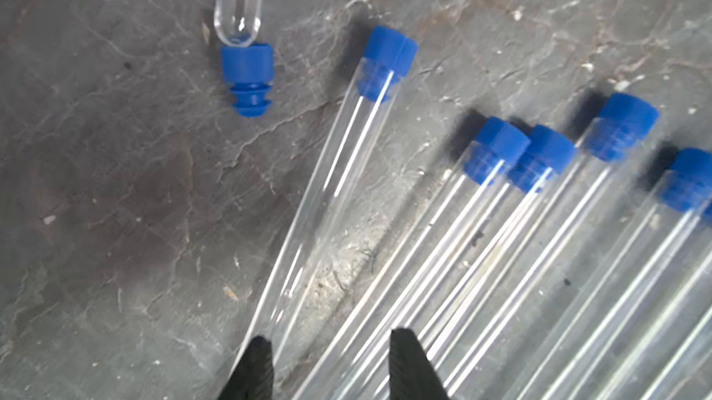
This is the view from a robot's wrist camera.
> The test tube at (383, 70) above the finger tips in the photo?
yes
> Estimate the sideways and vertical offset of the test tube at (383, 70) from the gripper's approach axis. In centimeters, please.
1.8 cm right, 5.5 cm up
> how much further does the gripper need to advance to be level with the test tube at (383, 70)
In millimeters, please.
~52 mm
